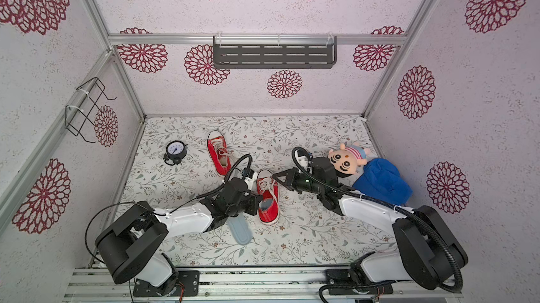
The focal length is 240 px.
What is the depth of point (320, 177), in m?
0.703
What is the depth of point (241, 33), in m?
0.945
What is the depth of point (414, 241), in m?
0.438
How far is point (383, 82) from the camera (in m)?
1.101
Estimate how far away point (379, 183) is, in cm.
95.5
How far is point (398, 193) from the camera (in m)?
0.923
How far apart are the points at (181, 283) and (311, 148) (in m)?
0.747
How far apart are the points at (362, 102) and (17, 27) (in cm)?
134.1
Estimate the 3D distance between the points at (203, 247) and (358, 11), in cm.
102.8
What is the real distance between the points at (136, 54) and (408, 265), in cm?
113.2
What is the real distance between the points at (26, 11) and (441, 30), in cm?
125.1
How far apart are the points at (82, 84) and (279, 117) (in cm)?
85.6
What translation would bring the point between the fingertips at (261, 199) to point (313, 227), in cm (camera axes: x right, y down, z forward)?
19.2, 10.5, 0.7
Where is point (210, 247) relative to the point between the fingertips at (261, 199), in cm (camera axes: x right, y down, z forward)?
-18.1, 16.0, -3.7
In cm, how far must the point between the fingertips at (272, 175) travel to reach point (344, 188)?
25.5
